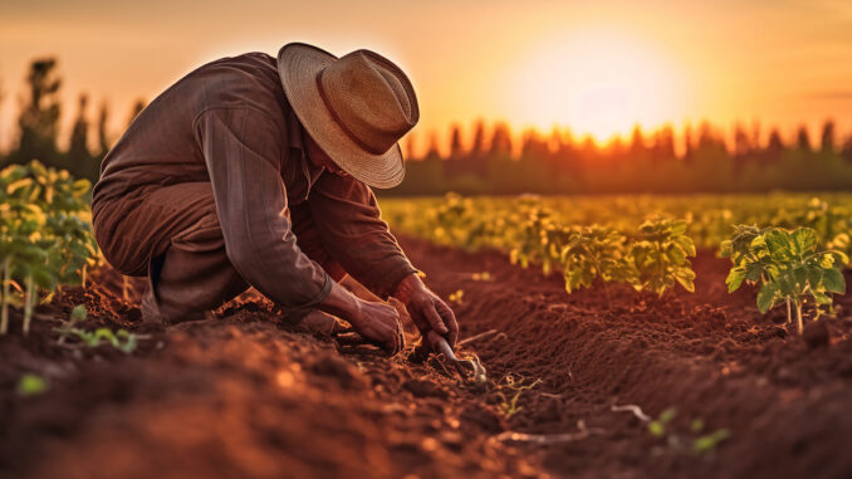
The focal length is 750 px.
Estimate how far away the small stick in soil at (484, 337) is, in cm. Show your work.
Endpoints: (458, 343), (502, 331)
Physical size ≈ 26.9 cm
Size in pixels = sqrt((502 - 458)^2 + (343 - 331)^2) = 46 px
Depth = focal length * physical size / size in pixels = 750 * 26.9 / 46 = 438.6 cm
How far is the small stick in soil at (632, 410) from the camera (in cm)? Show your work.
Endpoints: (611, 406), (651, 420)
Physical size ≈ 14.7 cm
Size in pixels = sqrt((651 - 611)^2 + (420 - 406)^2) = 42 px
Depth = focal length * physical size / size in pixels = 750 * 14.7 / 42 = 262.5 cm
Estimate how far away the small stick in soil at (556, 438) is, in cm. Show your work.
Endpoints: (494, 439), (605, 432)
Physical size ≈ 36.3 cm
Size in pixels = sqrt((605 - 494)^2 + (439 - 432)^2) = 111 px
Depth = focal length * physical size / size in pixels = 750 * 36.3 / 111 = 245.3 cm
